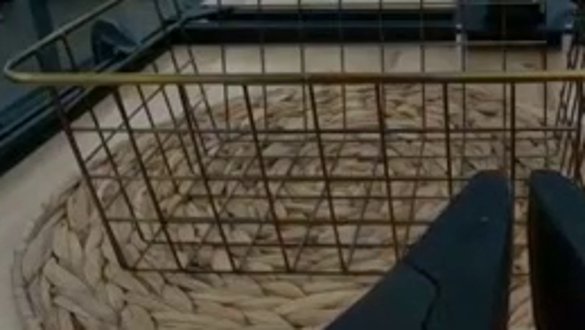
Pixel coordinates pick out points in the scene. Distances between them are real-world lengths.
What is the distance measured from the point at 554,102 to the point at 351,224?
0.235m

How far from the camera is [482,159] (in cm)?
49.4

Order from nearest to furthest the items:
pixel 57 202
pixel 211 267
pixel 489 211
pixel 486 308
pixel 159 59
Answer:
1. pixel 486 308
2. pixel 489 211
3. pixel 211 267
4. pixel 57 202
5. pixel 159 59

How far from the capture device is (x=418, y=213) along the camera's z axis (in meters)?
0.442

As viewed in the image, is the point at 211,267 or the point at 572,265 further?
the point at 211,267

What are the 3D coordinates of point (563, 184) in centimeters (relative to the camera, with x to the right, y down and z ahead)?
(3.6, 0.3, 9.4)

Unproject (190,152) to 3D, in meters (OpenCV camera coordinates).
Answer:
(-0.070, -0.010, 0.559)

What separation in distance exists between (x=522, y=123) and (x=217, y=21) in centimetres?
40.8

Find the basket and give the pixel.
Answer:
(330, 111)

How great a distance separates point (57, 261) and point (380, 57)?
1.230 feet

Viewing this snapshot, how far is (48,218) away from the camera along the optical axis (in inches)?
19.61

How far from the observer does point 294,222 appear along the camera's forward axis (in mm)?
440

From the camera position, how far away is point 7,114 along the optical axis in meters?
3.198

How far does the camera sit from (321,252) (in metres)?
0.422

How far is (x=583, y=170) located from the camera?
453 mm

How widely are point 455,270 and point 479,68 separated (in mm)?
619

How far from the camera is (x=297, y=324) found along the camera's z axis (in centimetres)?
37.1
